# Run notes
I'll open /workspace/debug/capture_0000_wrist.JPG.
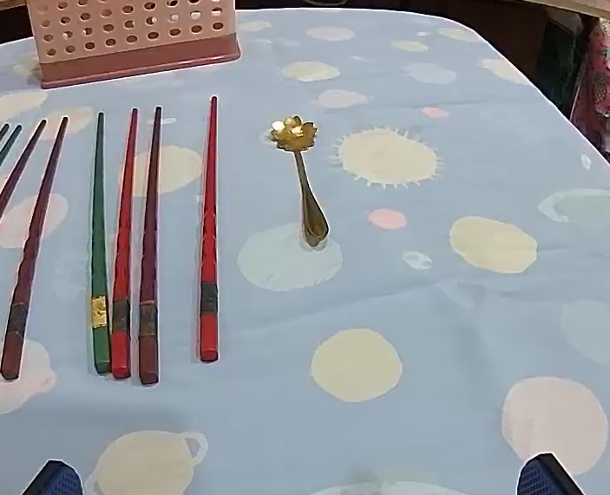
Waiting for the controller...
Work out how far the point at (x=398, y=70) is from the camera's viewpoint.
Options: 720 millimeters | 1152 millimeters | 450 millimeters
450 millimeters
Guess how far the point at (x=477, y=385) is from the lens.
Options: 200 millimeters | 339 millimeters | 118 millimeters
200 millimeters
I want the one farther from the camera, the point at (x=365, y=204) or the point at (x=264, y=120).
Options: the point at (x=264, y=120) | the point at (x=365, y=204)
the point at (x=264, y=120)
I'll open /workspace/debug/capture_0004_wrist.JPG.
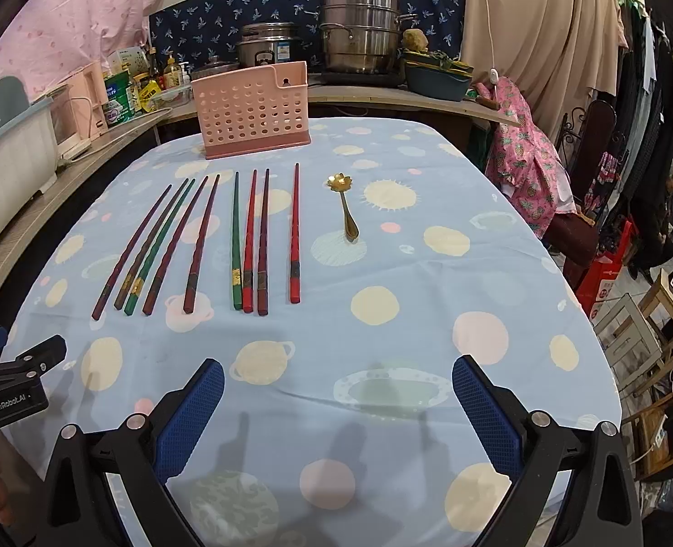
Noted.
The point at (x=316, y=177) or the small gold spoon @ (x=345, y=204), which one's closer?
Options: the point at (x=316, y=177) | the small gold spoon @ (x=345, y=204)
the small gold spoon @ (x=345, y=204)
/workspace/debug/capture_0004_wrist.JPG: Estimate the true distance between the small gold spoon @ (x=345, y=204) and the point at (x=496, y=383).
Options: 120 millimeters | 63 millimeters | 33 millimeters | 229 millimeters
229 millimeters
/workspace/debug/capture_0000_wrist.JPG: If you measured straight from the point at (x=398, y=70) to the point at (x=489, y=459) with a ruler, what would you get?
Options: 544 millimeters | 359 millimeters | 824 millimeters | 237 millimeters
359 millimeters
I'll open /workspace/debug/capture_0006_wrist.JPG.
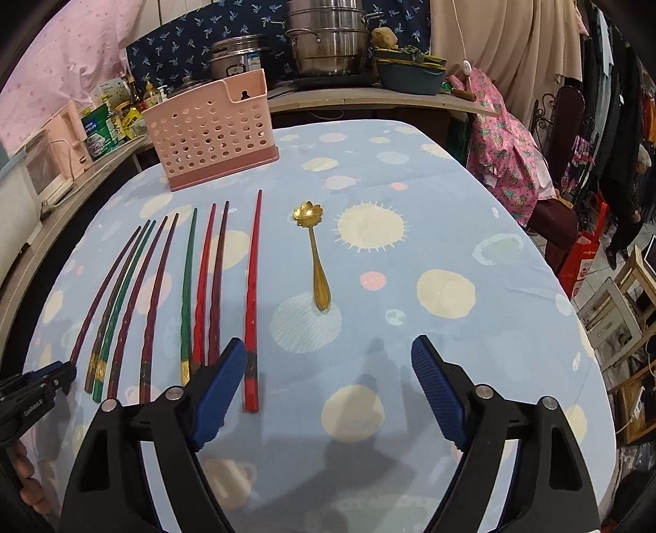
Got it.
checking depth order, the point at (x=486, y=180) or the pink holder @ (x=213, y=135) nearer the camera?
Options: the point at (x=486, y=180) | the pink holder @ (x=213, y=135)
the pink holder @ (x=213, y=135)
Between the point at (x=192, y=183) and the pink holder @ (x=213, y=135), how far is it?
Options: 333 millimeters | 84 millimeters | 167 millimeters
84 millimeters
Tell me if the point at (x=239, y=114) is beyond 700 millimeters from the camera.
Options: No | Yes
No
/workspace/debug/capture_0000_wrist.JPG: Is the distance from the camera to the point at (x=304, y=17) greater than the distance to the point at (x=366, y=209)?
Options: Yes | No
Yes
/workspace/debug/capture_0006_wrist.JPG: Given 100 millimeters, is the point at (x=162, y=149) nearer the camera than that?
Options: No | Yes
No
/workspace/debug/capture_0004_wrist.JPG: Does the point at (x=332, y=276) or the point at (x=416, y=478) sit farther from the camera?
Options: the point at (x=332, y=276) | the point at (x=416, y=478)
the point at (x=332, y=276)
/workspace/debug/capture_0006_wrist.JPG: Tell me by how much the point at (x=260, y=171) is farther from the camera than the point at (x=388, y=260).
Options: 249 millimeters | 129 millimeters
129 millimeters
